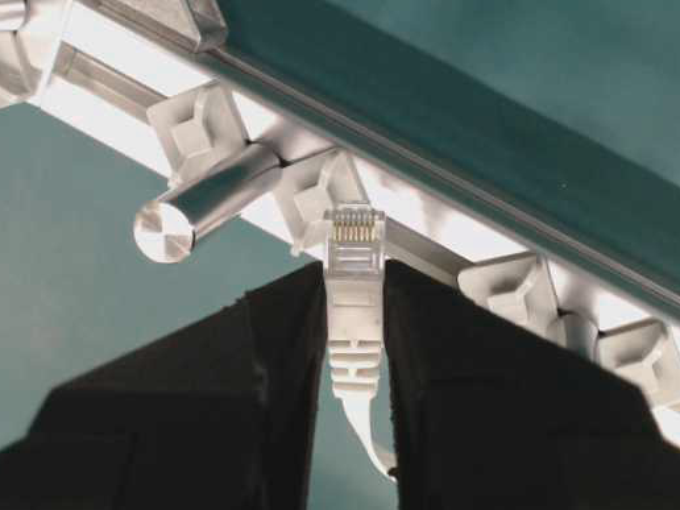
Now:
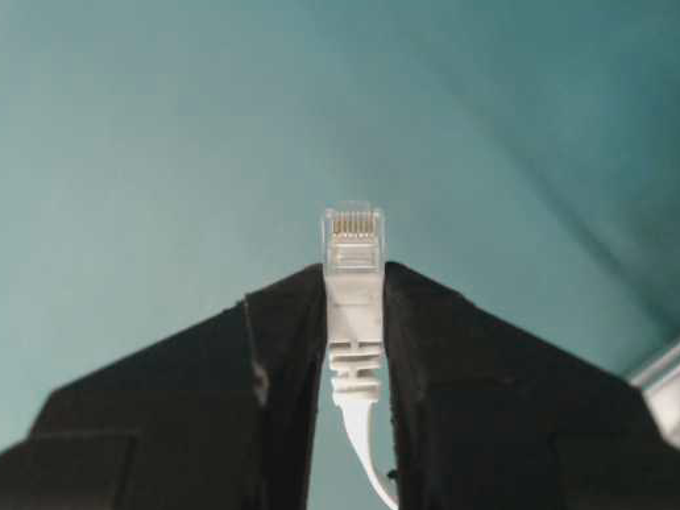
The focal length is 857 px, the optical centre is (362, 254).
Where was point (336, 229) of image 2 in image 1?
moved
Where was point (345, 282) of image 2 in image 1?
moved
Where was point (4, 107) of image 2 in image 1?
out of view
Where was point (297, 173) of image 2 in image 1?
out of view
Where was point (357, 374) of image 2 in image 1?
moved
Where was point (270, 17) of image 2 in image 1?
out of view
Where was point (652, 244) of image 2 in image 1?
out of view
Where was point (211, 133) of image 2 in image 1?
out of view
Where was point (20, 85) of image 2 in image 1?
out of view
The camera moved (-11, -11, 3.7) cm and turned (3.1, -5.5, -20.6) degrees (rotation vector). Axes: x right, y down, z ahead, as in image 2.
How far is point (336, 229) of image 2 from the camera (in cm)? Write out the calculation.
Same point in image 1: it moved, so can't triangulate
Depth by eye ~ 15.5 cm
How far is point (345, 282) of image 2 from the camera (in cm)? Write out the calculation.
Same point in image 1: it moved, so can't triangulate
Depth by eye ~ 15.2 cm
